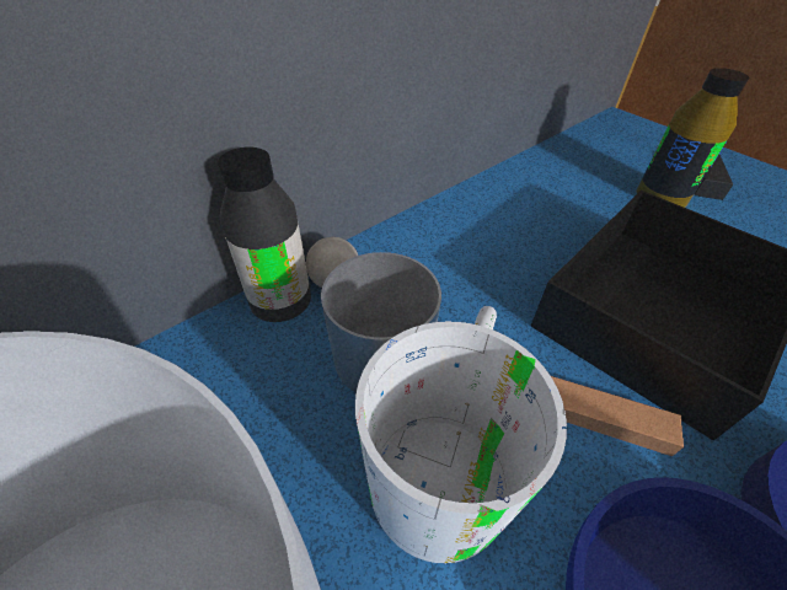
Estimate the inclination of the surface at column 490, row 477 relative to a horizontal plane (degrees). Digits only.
0
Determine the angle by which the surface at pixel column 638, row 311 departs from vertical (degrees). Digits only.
90
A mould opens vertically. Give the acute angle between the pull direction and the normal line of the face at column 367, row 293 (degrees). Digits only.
88
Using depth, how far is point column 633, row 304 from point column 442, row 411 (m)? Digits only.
0.195
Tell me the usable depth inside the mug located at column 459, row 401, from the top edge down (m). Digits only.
0.091
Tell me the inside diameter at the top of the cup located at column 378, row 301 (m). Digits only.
0.069
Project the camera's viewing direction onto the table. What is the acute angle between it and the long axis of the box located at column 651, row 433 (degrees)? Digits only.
70
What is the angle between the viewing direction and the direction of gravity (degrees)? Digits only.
43
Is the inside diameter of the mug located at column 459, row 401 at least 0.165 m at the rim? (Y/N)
N
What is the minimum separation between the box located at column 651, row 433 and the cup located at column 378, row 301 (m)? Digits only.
0.077
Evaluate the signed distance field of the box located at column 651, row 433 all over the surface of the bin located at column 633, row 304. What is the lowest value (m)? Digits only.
0.009
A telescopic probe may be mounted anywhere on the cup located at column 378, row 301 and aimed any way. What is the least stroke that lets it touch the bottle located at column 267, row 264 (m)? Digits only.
0.039
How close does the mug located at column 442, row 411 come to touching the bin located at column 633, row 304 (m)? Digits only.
0.062
